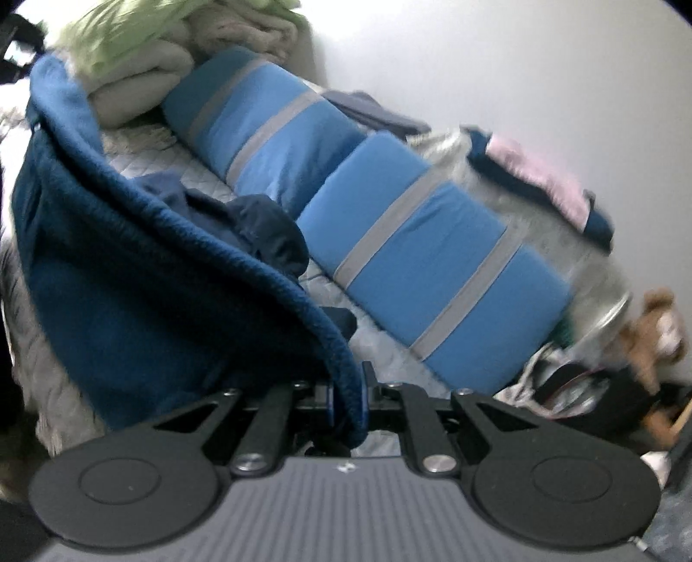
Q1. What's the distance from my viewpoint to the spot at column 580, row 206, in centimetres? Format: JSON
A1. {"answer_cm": 57.9}

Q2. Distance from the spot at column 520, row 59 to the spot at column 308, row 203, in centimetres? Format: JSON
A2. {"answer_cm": 81.1}

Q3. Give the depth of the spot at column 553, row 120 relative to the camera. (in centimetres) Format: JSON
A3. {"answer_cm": 69.7}

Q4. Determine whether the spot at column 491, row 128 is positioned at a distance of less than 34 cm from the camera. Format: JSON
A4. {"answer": false}

